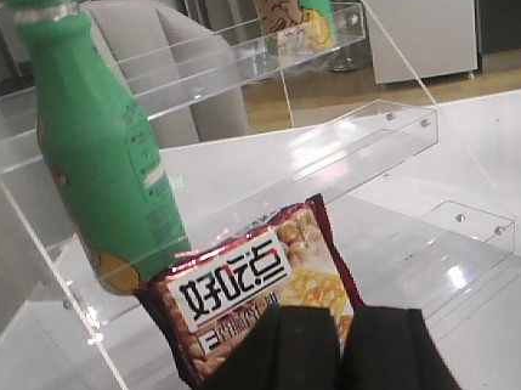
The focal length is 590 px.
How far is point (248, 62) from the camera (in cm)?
48.7
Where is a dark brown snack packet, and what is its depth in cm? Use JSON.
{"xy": [204, 301], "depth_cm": 37.1}
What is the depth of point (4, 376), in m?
0.511
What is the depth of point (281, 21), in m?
0.517
